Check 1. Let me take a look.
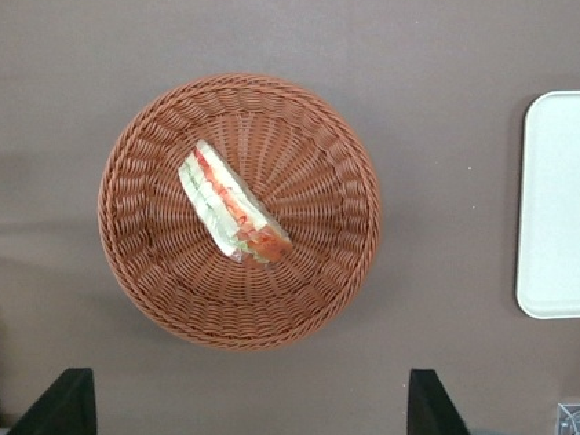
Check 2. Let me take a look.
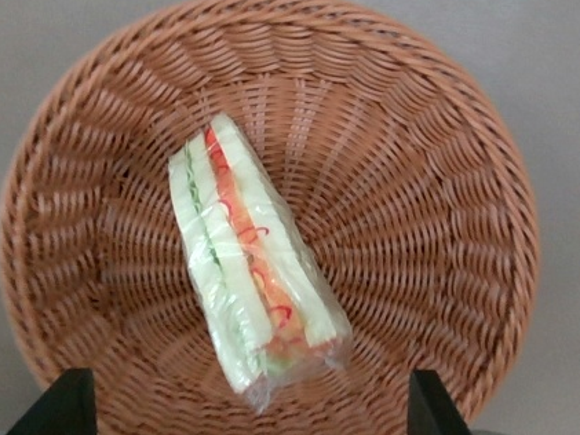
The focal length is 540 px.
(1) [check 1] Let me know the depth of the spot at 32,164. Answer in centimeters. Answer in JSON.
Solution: {"value_cm": 59.4}
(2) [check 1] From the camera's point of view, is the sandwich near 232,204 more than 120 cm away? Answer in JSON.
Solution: {"value": false}
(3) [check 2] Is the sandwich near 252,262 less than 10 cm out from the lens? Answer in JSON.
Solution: {"value": false}
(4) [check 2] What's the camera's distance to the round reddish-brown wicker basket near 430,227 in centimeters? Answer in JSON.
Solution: {"value_cm": 32.5}
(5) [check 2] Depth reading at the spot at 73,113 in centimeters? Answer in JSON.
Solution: {"value_cm": 27.1}
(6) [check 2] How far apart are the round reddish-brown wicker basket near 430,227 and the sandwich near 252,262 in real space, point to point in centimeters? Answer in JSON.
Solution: {"value_cm": 13.4}
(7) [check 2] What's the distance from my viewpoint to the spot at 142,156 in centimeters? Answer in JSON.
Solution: {"value_cm": 31.8}
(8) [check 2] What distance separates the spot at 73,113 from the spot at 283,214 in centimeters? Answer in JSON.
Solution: {"value_cm": 11.9}
